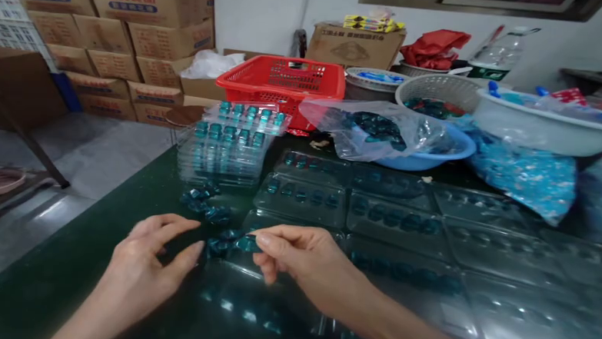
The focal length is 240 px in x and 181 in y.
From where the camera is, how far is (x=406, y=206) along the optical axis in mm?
508

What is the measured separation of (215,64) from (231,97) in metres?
0.926

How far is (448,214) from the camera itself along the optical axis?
0.514m

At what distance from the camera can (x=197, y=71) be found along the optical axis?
1191 millimetres

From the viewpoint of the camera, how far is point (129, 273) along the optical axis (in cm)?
20.1

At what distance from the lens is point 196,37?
3.975ft

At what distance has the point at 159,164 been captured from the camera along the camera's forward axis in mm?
468

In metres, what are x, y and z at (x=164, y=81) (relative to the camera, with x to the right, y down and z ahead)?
(-0.893, -0.767, 1.374)

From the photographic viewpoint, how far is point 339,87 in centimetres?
62.4

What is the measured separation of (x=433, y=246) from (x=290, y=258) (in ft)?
0.969

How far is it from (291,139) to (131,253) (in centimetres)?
47.8

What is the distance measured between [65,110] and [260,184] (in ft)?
6.877

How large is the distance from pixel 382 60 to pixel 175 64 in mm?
1146

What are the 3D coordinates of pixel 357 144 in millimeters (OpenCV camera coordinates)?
(107, -69, 494)

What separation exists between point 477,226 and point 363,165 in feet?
0.743

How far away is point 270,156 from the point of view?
557 millimetres

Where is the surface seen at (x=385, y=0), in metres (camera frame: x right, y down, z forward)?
(0.567, -1.496, 1.483)

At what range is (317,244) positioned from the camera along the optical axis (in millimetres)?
249
